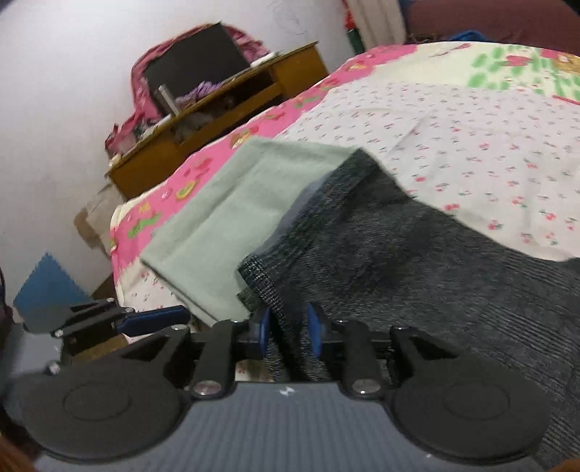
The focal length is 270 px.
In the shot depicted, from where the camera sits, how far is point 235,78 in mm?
1269

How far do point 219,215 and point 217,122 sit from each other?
114.9 centimetres

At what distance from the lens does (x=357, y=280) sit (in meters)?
0.181

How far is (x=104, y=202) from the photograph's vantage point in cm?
135.5

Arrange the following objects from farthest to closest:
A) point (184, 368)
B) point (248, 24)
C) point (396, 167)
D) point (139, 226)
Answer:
point (248, 24) > point (139, 226) > point (396, 167) > point (184, 368)

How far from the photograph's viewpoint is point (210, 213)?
28.3 cm

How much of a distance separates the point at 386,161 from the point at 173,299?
1.084 feet

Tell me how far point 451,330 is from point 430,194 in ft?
0.531

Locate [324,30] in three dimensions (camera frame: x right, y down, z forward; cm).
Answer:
(33.2, -187.6, 181.0)

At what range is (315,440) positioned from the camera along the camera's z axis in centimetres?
4.2

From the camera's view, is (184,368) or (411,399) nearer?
(411,399)

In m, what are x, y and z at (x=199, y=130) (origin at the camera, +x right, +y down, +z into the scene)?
(-0.418, -0.565, 1.199)

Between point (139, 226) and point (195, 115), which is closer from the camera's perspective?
point (139, 226)

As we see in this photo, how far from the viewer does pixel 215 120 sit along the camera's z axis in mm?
1220

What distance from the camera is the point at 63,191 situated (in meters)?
1.231

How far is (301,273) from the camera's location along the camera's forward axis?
0.185 meters

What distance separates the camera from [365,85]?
0.566 meters

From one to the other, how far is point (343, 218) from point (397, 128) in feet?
0.907

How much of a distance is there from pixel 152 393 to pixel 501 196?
303mm

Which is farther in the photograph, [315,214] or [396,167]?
[396,167]

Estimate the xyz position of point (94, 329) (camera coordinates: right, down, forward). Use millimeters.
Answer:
(-144, 62, 163)

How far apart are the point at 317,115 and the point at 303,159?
0.347 metres

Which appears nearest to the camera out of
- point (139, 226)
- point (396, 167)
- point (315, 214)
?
point (315, 214)
